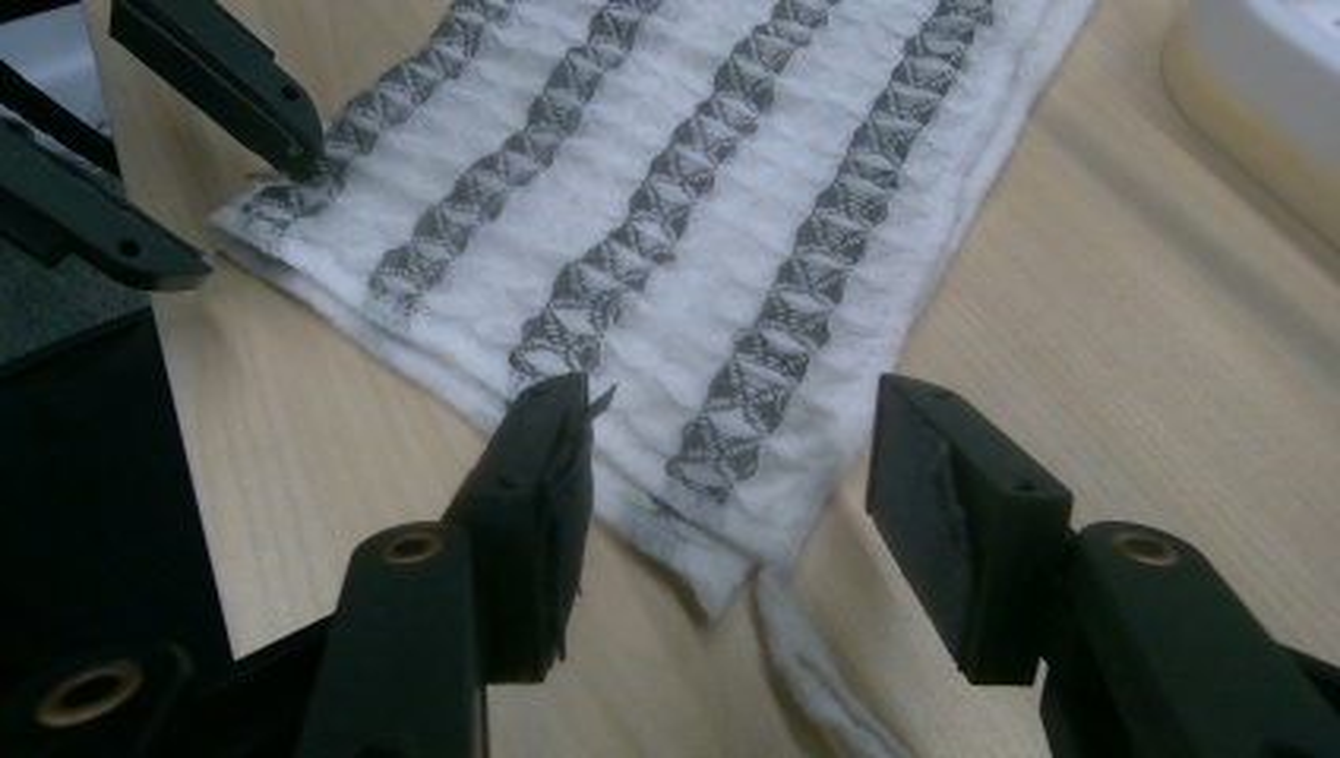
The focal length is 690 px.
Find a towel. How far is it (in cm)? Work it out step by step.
Pixel: (712, 203)
Opposite edges: (237, 198), (897, 360)
Size in the image = √((897 - 237)² + (360 - 198)²) = 680 px
True size ≈ 14.3 cm
Distance = focal length × true size / size in the image = 690 × 14.3 / 680 = 14.5 cm
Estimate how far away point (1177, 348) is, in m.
0.13
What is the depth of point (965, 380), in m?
0.13
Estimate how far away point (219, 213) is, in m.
0.15
